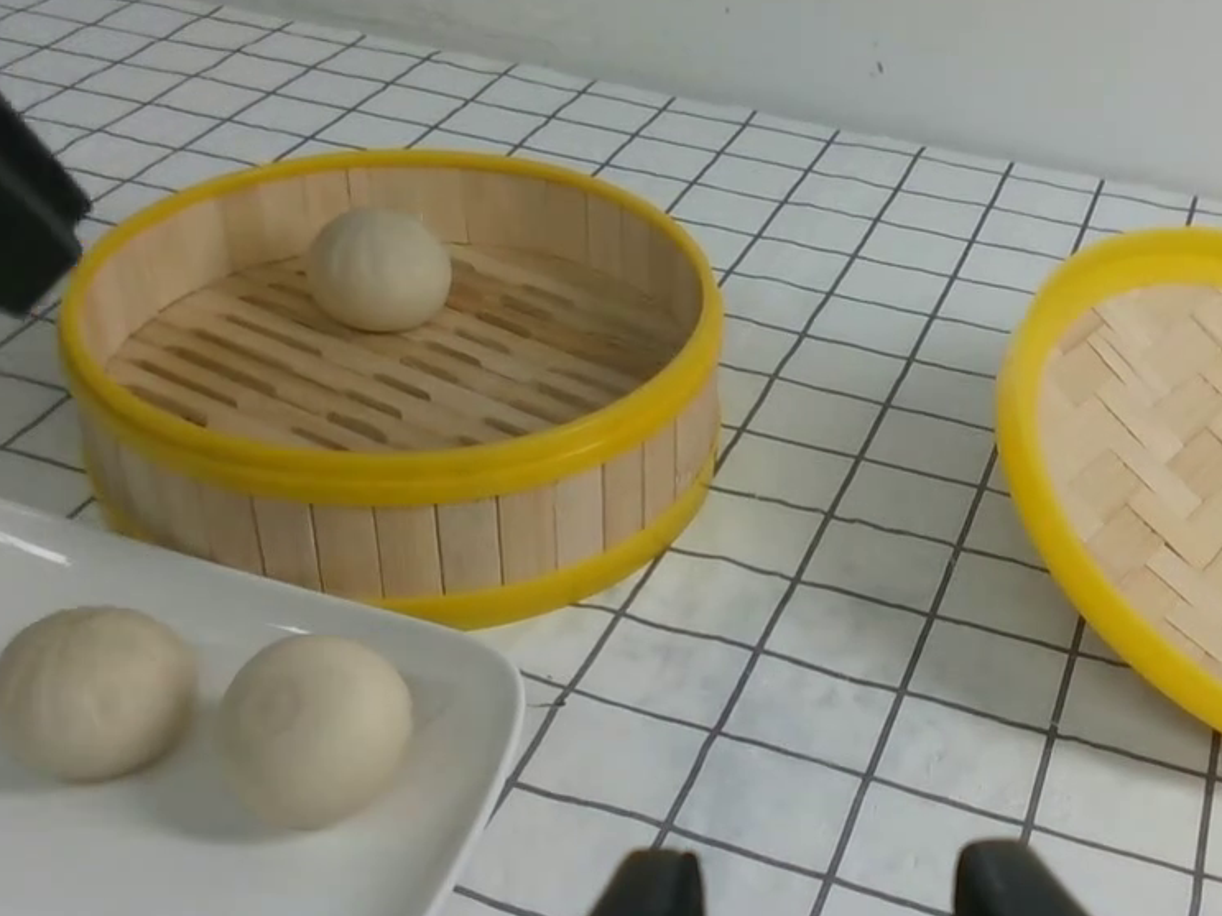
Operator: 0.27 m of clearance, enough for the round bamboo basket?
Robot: yes
